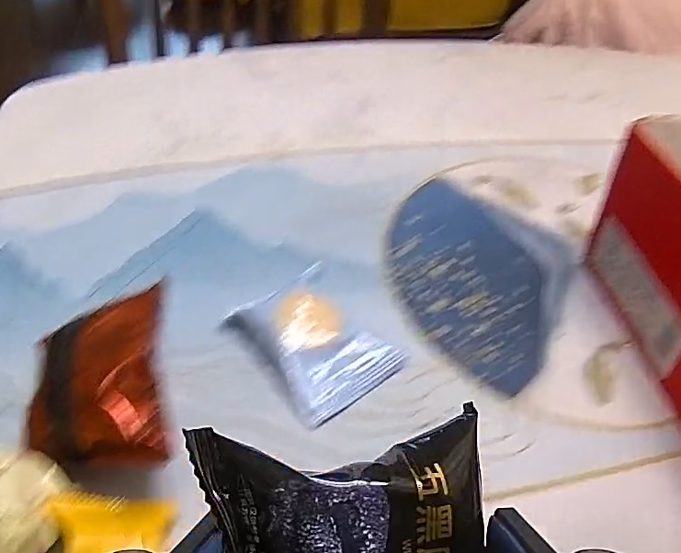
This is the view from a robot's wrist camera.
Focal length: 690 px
**Question:** ok so the table at (207,105) and the black packet at (349,546), which one is further away from the camera in this shot
**Answer:** The table.

**Question:** Work out how far the yellow packet at (110,527) is from the camera's viewpoint.
**Answer:** About 262 millimeters from the camera.

**Question:** Which lies at a shorter distance from the camera: the pale blue sachet at (317,348) or the dark blue fan-shaped pack at (478,288)?
**Answer:** It's the pale blue sachet.

**Question:** Estimate the distance between the camera and the brown bag at (106,380).
**Answer:** Estimated at 284 millimeters.

